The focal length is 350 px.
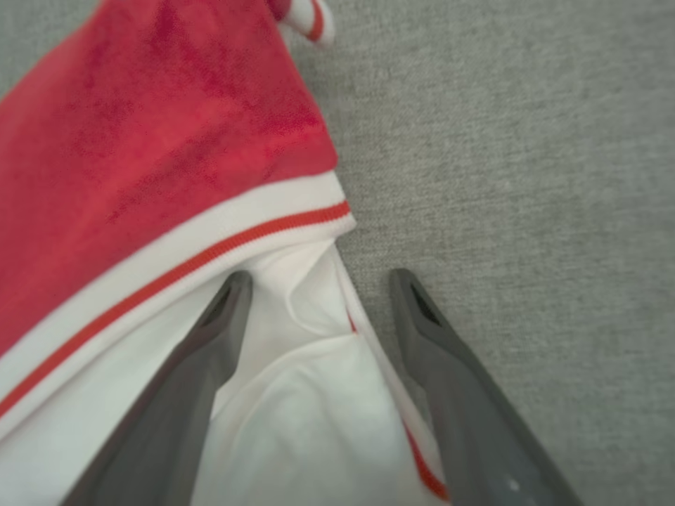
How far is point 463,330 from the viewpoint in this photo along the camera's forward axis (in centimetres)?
9.4

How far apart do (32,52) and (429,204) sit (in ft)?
0.524

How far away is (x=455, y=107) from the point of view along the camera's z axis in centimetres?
9.8

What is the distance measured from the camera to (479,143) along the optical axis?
0.096 m

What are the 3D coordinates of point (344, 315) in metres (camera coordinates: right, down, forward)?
(0.002, 0.017, 0.097)

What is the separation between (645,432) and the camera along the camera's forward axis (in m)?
0.088

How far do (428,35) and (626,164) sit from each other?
0.062 metres

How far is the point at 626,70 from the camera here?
92mm

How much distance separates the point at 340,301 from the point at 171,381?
0.154ft

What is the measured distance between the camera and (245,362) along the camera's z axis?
98 mm

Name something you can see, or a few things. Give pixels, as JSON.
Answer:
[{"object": "garment", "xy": [103, 197]}]

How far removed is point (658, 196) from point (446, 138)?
2.09 inches

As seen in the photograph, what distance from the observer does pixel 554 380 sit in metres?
0.091

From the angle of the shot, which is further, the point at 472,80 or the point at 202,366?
the point at 472,80

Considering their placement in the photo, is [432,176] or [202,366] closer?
[202,366]

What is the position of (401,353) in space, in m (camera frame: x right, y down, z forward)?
(0.017, 0.026, 0.092)

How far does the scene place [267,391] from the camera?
0.094 meters
